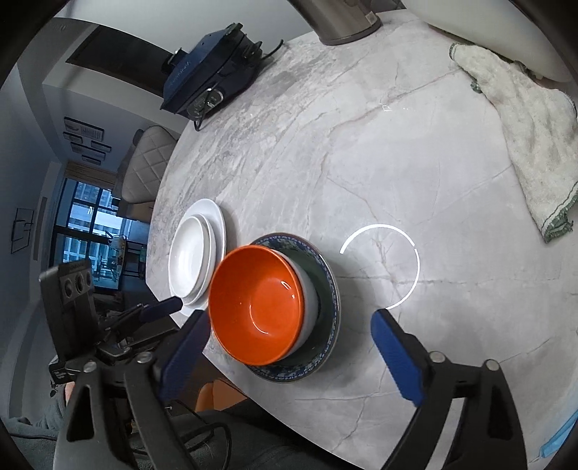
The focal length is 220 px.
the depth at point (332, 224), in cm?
I'd say 23 centimeters.
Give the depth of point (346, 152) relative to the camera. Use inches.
9 inches, roughly.
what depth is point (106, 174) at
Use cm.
Estimated at 316 centimeters.
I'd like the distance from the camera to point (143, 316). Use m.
Around 0.20 meters.
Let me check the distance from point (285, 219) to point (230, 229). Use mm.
Close to 113 millimeters.
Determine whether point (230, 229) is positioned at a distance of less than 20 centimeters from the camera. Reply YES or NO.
NO
